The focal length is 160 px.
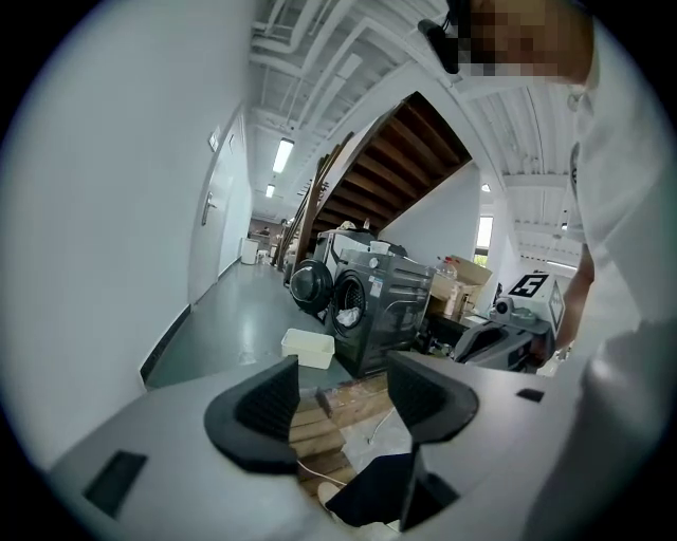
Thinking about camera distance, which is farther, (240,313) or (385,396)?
(240,313)

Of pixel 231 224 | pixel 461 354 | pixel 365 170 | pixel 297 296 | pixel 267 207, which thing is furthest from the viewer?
pixel 267 207

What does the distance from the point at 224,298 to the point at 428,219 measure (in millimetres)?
3015

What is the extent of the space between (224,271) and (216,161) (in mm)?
2270

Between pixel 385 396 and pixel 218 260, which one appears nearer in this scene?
pixel 385 396

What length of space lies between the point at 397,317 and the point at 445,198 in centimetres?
198.5

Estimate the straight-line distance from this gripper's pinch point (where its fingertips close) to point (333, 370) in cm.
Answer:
111.5

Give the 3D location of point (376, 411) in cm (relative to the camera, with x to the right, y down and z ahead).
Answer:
(28.2, 103.3, 93.2)

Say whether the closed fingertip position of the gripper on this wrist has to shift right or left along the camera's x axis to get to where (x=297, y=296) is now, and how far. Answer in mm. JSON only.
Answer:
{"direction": "left", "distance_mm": 382}

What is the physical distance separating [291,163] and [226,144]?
2165 millimetres

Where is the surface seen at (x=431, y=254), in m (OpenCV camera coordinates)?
(1.330, -0.251, 2.074)

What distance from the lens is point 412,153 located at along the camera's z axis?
163.0 cm

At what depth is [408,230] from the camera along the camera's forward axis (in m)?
2.417

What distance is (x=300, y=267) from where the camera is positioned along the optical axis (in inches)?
58.42

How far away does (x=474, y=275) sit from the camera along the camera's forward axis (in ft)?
4.789

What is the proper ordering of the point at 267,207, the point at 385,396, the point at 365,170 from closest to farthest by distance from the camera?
the point at 385,396
the point at 365,170
the point at 267,207

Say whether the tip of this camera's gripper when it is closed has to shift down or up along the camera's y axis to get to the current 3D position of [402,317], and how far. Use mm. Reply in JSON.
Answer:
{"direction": "down", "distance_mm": 257}

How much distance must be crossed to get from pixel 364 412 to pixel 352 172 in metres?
2.497

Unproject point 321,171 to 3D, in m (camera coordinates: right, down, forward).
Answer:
(-0.277, -1.677, 2.403)

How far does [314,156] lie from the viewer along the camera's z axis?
267.5 cm

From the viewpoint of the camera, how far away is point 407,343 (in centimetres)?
112.7

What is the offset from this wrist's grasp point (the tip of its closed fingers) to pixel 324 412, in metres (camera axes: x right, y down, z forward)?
(-0.085, 0.764, 0.632)

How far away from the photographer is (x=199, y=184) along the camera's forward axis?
96.2 centimetres

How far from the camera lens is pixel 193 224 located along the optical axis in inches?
41.54

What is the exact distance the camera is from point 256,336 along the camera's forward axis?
4.031ft

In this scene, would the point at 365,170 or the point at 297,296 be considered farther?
the point at 365,170

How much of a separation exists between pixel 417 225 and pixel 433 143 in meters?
1.194
